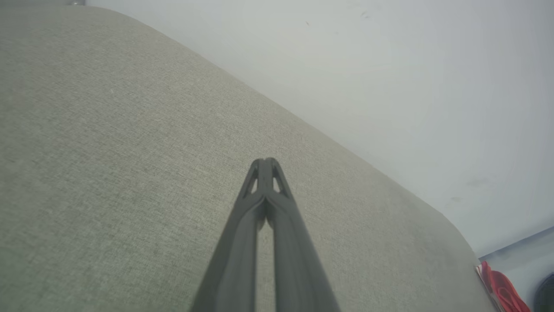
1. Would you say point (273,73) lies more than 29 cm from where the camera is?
yep
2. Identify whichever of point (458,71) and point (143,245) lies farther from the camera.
point (458,71)
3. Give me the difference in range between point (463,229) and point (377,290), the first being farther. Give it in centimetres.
65.0
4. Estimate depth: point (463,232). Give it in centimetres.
90.7
